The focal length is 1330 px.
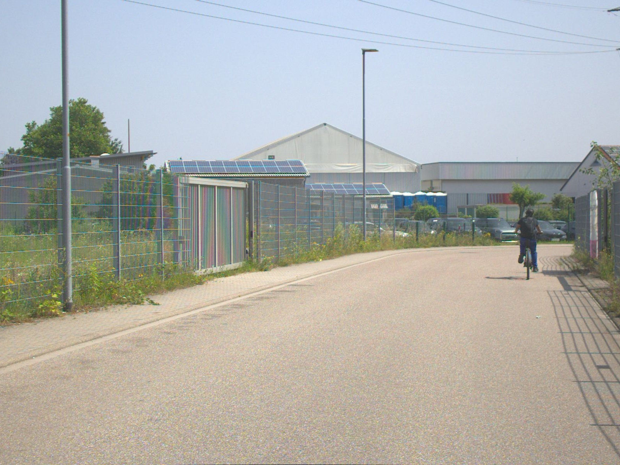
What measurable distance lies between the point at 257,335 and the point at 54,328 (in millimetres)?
2422

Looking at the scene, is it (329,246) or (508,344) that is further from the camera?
(329,246)

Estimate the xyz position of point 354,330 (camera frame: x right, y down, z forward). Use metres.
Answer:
(0.55, 1.20, 16.47)

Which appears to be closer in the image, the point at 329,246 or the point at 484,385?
the point at 484,385

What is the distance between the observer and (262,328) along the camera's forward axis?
54.5 feet

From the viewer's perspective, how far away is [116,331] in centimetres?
1543

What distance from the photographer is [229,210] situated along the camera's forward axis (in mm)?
28879

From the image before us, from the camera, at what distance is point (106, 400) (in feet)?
33.8

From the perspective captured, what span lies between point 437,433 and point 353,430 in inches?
22.4

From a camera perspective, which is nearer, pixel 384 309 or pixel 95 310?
pixel 95 310

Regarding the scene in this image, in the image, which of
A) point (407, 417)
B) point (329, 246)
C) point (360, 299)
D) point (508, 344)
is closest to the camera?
point (407, 417)

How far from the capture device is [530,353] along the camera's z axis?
1425 centimetres

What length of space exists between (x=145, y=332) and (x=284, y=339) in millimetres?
1784

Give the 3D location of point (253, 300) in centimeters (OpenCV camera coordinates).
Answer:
(-91, 109, 2118)

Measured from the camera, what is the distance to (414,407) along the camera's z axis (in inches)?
409

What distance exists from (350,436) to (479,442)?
0.85 meters

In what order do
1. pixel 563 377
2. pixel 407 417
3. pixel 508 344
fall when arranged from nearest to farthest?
pixel 407 417 → pixel 563 377 → pixel 508 344

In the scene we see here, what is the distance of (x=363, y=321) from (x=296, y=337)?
2.62 meters

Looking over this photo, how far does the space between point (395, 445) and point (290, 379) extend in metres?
3.29

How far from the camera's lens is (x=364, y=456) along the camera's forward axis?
26.8 feet

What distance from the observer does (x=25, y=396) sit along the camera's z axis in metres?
10.5

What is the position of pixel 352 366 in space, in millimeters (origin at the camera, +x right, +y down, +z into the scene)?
(406, 1285, 12864)

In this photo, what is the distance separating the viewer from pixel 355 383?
11.5 m
